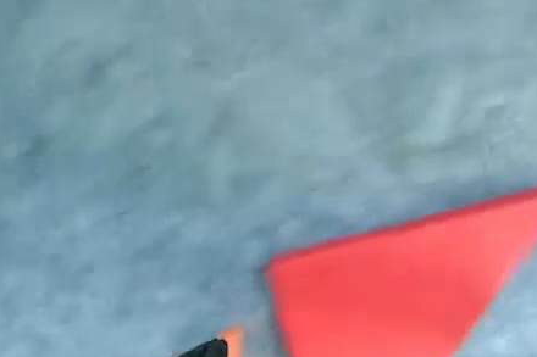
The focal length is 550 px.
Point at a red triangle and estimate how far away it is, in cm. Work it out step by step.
Position in the image: (376, 307)
Endpoints: (319, 246), (455, 349)
Size in the image = √((455 − 319)² + (349 − 246)²) = 171 px
True size ≈ 4.3 cm
Distance from the camera = focal length × true size / size in the image = 550 × 4.3 / 171 = 13.8 cm
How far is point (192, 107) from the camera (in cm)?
12.6
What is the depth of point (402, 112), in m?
0.12
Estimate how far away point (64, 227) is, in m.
0.14
